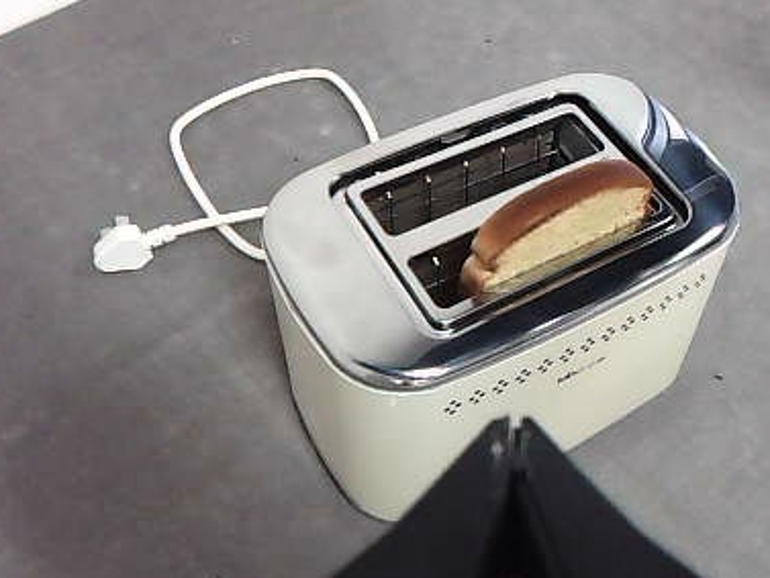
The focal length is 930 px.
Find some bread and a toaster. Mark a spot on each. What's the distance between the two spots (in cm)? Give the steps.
Bread: at (589, 207), depth ≈ 45.1 cm
Toaster: at (403, 362), depth ≈ 42.7 cm
Offset across the image ≈ 11.4 cm
Depth offset = 45.1 - 42.7 = 2.4 cm
Distance = √(offset across the image² + depth offset²) = √(11.4² + 2.4²) = 11.6 cm
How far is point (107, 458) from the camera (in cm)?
57.4
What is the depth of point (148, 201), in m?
0.704
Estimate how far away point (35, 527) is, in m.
0.544
